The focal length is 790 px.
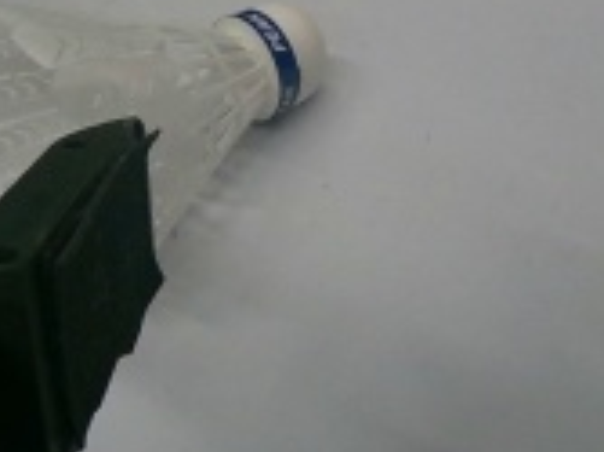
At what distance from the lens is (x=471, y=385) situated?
14.2 centimetres

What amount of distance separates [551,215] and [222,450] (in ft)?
0.262

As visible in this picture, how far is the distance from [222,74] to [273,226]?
0.034 metres

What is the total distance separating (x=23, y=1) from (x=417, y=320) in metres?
0.170

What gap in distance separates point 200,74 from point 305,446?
0.244ft

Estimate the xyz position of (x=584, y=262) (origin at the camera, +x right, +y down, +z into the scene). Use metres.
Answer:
(0.055, 0.007, 0.154)

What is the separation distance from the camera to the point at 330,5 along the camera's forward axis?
21.9 cm

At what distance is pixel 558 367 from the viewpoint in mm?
141

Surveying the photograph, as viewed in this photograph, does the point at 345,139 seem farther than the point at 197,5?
No

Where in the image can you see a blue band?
(280,63)

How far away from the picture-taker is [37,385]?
0.230 feet

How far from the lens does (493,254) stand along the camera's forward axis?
0.519 feet

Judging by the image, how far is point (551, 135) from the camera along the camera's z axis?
17.5 centimetres

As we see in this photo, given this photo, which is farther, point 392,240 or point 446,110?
point 446,110

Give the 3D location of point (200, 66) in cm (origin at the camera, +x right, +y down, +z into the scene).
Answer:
(-2.0, -3.3, 15.9)

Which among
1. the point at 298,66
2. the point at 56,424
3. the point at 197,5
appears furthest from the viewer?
the point at 197,5

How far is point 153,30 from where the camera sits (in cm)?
15.8

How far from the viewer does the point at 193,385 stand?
15.1cm
